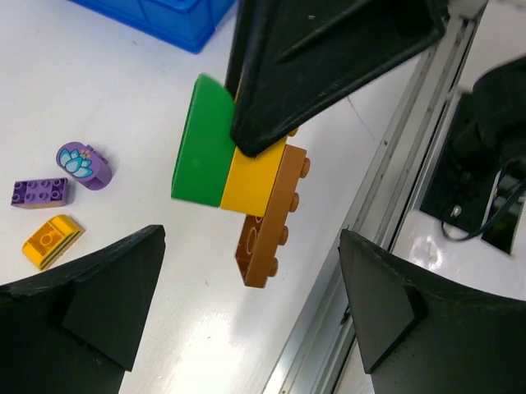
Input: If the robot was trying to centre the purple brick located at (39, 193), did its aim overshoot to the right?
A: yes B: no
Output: A
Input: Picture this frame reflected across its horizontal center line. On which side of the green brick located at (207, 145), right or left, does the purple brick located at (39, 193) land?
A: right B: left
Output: B
